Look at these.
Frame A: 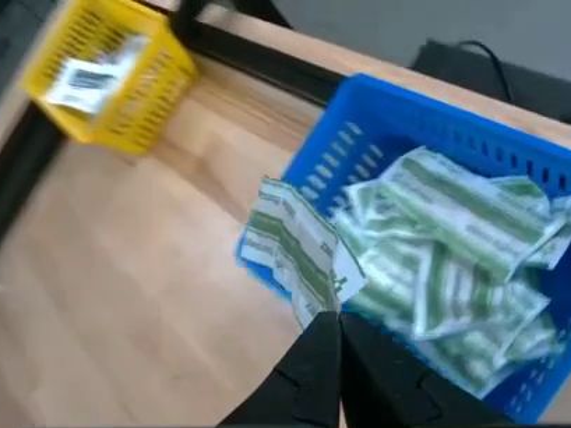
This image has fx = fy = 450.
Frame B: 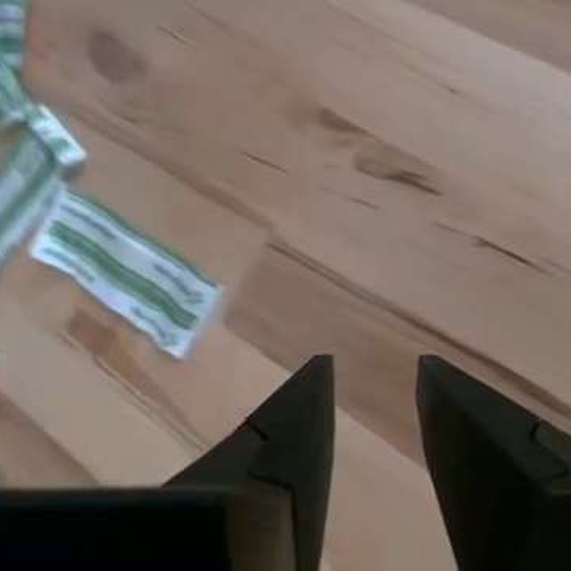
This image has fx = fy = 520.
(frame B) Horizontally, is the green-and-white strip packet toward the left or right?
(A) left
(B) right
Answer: (A)
